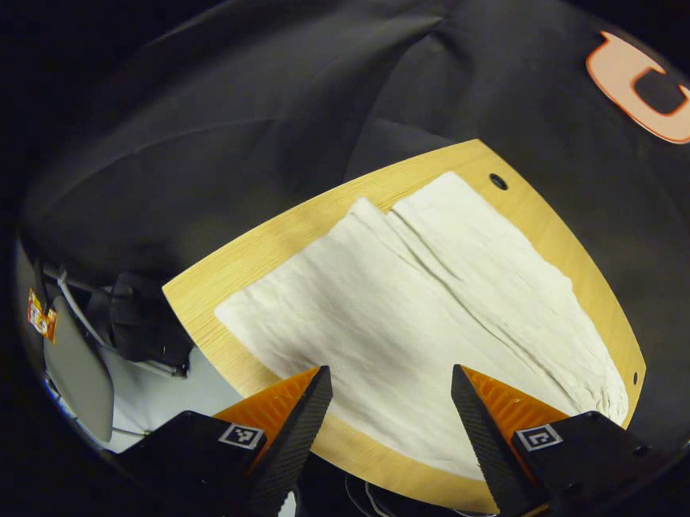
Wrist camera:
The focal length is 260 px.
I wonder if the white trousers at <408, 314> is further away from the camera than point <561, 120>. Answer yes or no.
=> No
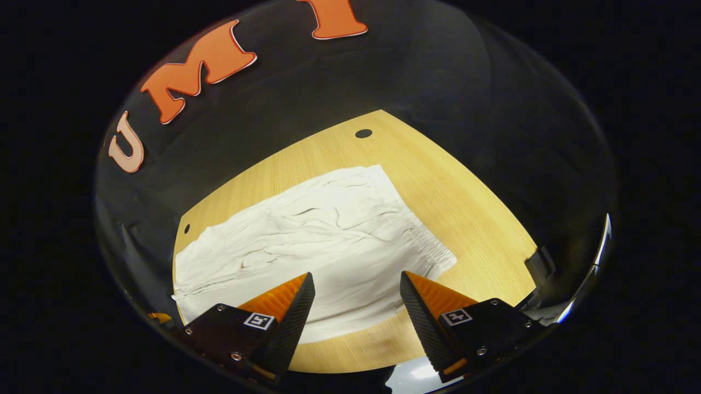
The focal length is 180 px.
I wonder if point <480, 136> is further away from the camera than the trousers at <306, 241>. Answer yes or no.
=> Yes
